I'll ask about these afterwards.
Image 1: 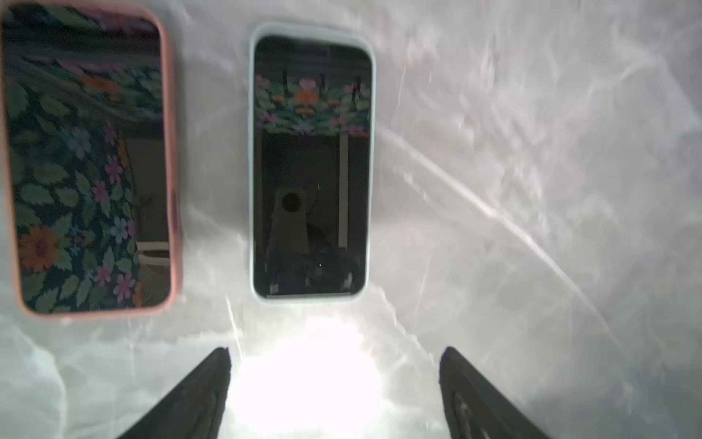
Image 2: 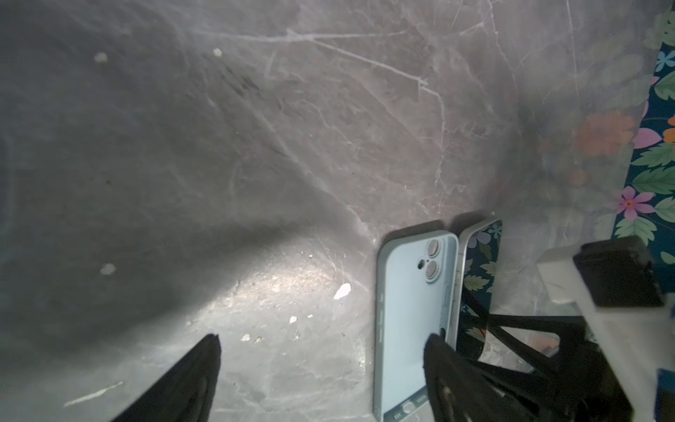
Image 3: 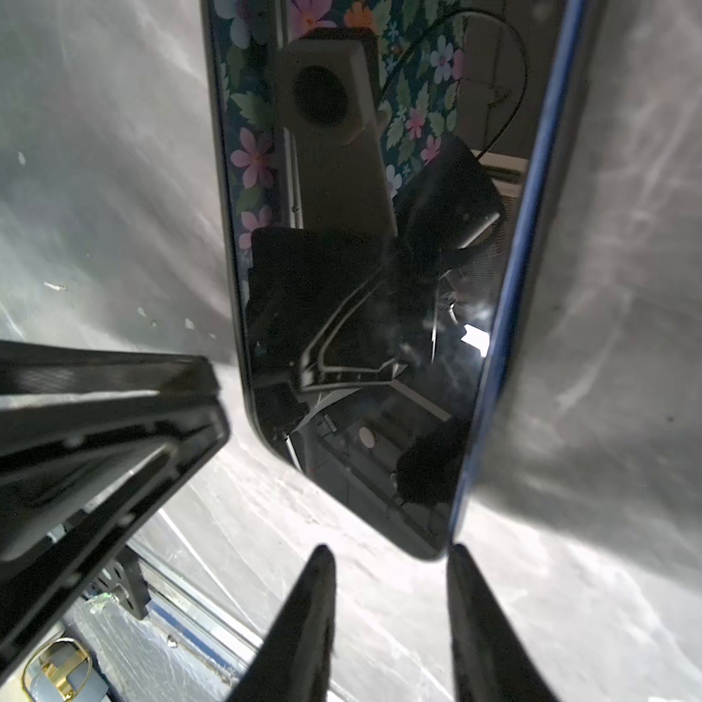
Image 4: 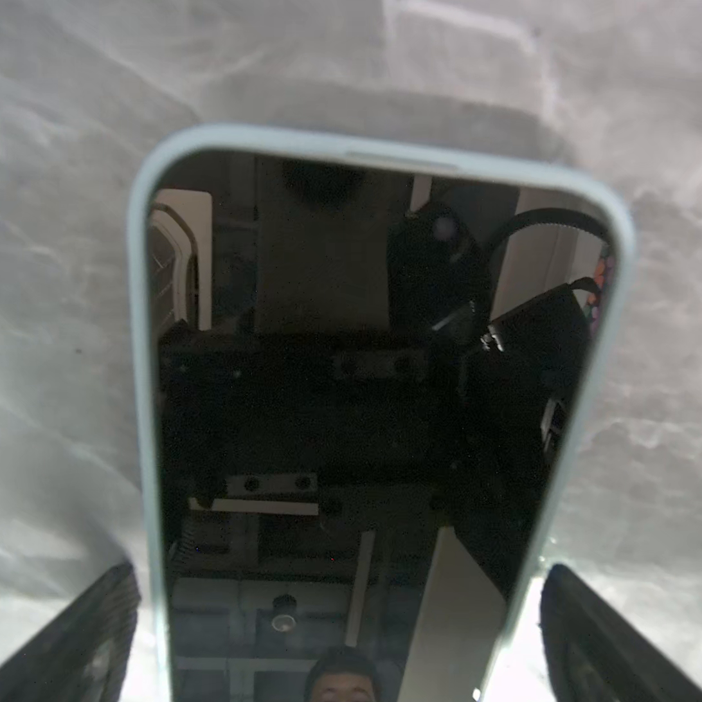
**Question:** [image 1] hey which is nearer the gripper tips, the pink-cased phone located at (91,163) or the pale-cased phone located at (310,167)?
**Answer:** pale-cased phone

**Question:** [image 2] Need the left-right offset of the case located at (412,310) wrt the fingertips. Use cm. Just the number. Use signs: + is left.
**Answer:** -7.5

